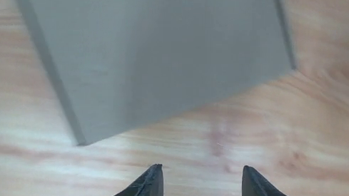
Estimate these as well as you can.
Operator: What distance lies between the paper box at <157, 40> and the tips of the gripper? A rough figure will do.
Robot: 17 centimeters
